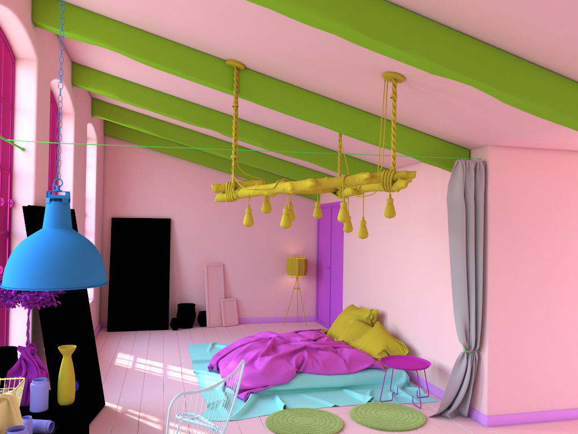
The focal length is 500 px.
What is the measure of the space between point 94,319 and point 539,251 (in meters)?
7.40

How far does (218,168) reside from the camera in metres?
10.4

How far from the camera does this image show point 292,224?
10945 millimetres

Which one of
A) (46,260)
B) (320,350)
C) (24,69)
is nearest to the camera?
(46,260)

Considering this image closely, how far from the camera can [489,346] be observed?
5223 millimetres

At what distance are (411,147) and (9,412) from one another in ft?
14.2

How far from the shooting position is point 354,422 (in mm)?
5267

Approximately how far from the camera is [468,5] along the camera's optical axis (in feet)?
9.71

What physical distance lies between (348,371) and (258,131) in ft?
11.3

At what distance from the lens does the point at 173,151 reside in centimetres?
1021

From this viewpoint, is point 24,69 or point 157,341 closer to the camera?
point 24,69

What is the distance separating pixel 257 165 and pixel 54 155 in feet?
11.2

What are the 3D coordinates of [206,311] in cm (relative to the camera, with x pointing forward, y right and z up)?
(1019, -167, -179)

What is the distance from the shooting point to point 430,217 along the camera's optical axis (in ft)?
20.9

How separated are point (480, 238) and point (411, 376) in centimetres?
247

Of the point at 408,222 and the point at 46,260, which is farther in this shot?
the point at 408,222

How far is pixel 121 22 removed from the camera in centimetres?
468

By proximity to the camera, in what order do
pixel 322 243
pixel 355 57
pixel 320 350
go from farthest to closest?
pixel 322 243 → pixel 320 350 → pixel 355 57

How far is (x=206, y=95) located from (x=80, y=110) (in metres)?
2.13

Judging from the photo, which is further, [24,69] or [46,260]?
[24,69]

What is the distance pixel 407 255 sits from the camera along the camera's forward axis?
22.8 ft

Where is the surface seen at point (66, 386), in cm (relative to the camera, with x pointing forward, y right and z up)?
(333, -148, -109)

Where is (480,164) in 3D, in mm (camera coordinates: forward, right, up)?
(5279, 2015, 618)
